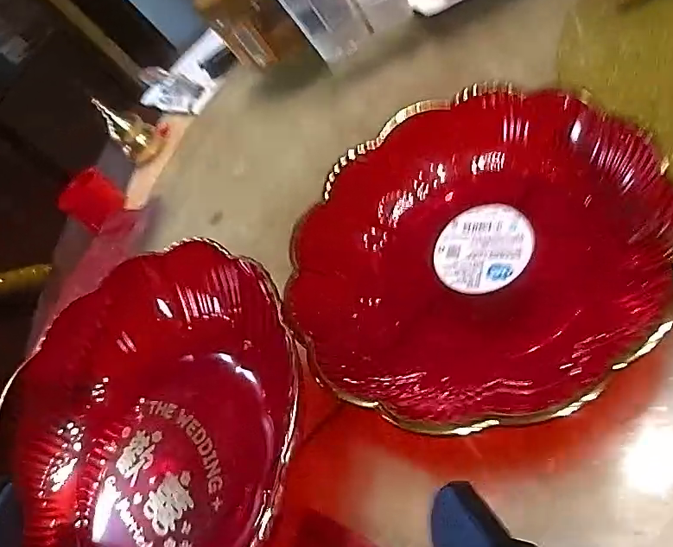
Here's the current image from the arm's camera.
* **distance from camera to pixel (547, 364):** 6.3 in
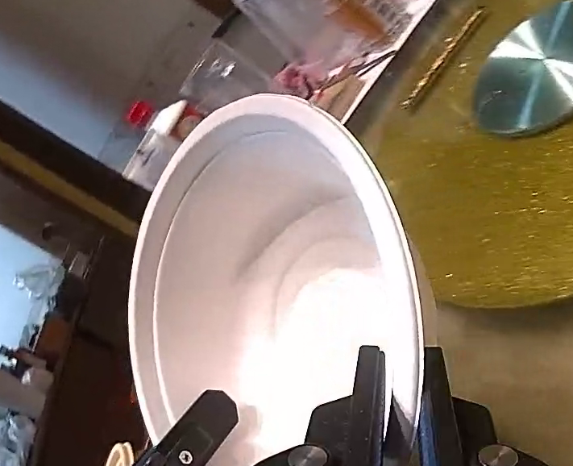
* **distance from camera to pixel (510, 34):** 12.1 in
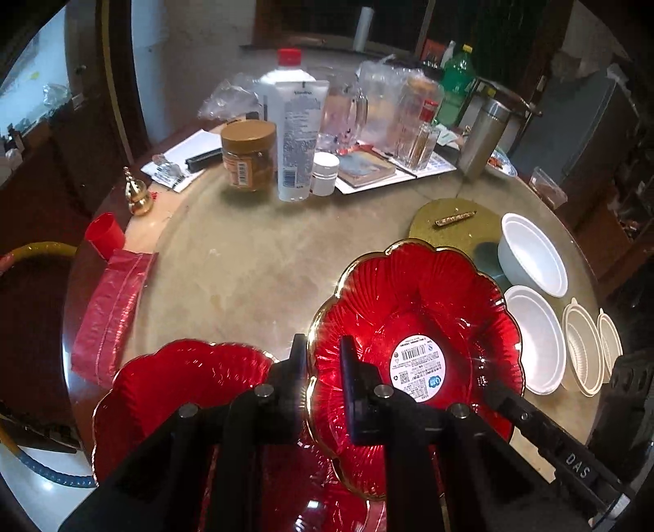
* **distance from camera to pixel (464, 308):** 6.4 in
